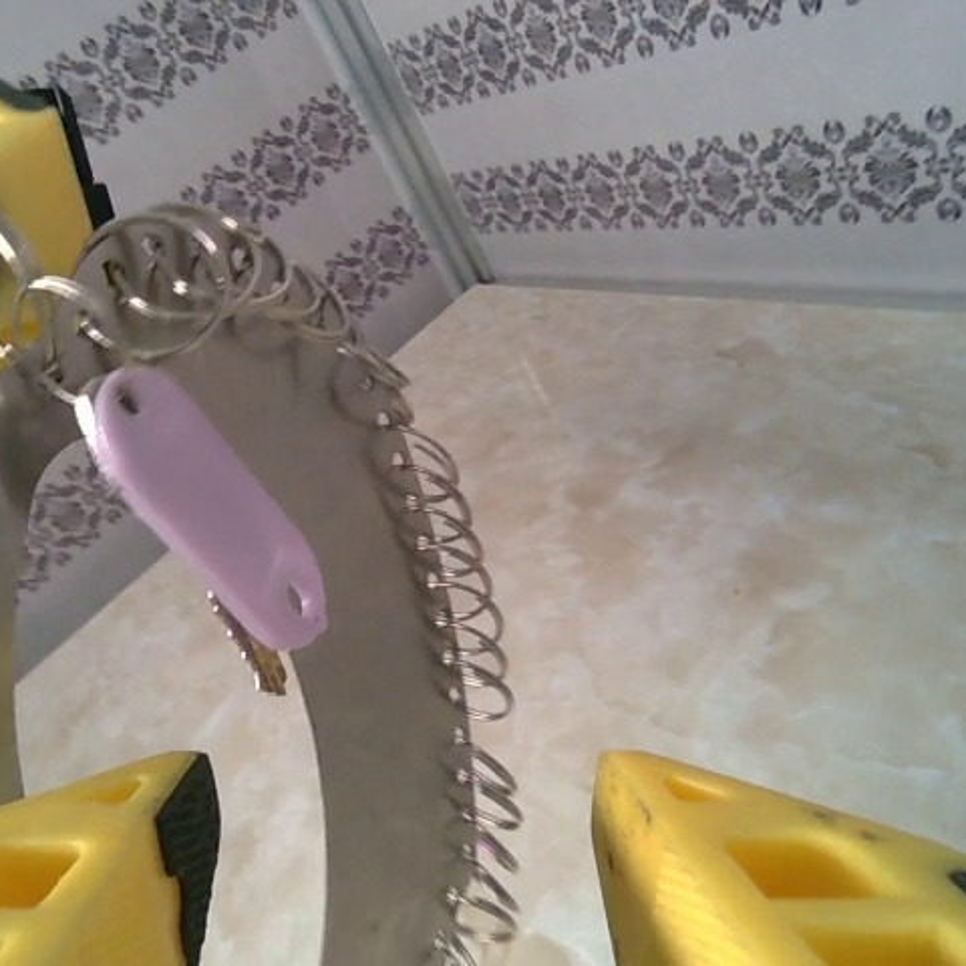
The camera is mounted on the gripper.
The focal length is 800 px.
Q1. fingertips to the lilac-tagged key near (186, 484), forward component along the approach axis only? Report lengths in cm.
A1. 3.0 centimetres

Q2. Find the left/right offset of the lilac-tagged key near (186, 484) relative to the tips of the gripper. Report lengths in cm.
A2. 3.0 centimetres left

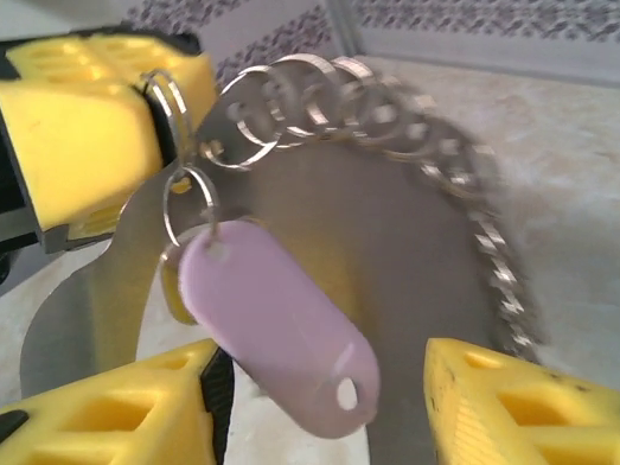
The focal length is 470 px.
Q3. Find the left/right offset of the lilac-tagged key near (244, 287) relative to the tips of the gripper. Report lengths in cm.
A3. 1.6 centimetres left

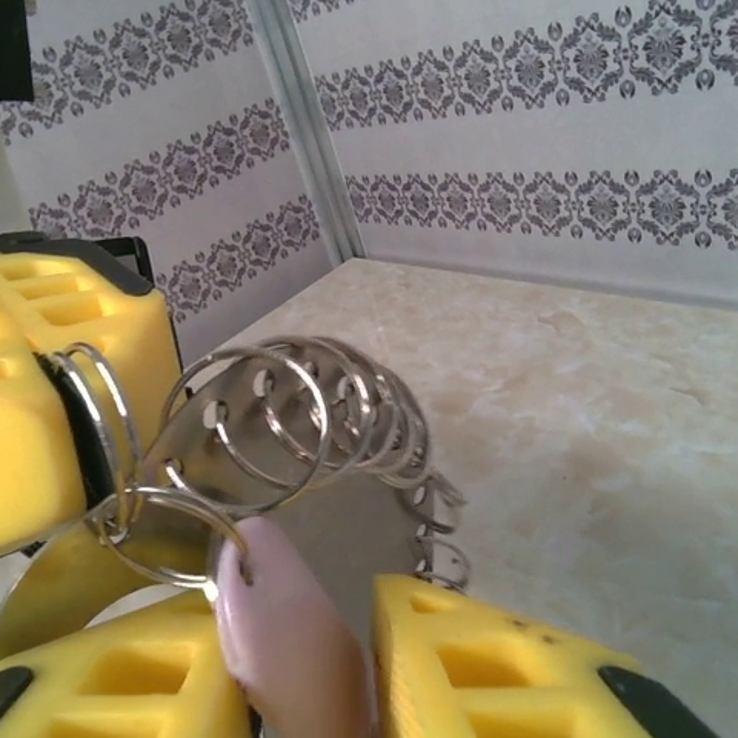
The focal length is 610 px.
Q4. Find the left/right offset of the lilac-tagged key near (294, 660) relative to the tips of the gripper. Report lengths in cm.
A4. 0.3 centimetres left

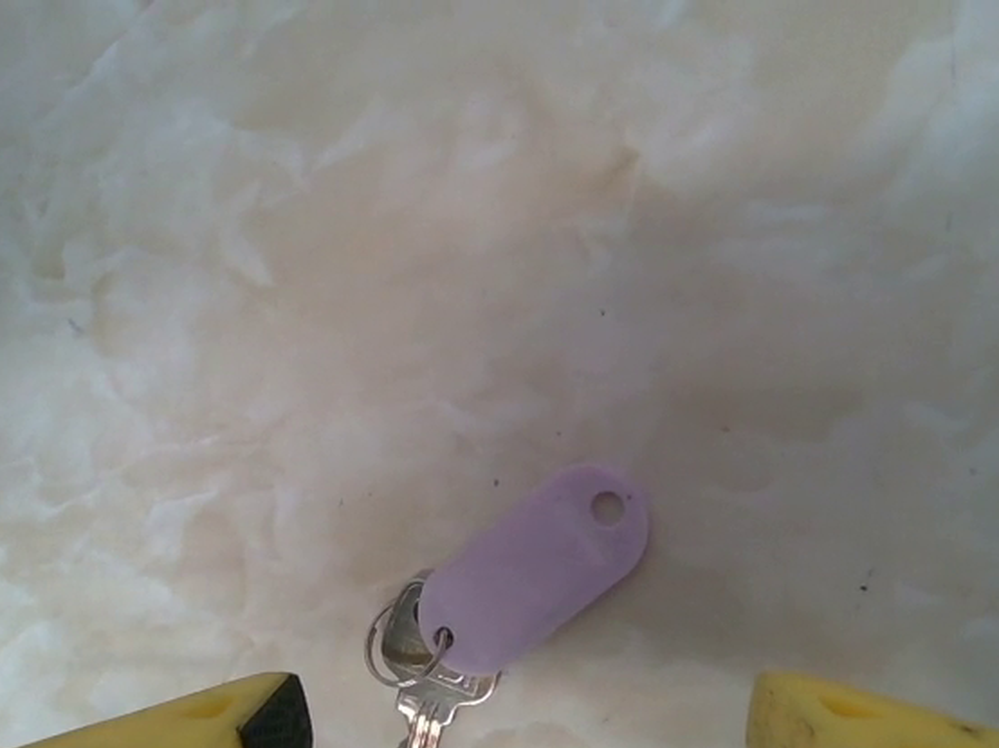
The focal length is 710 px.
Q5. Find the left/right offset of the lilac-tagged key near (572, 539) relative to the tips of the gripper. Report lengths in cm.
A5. 0.8 centimetres right

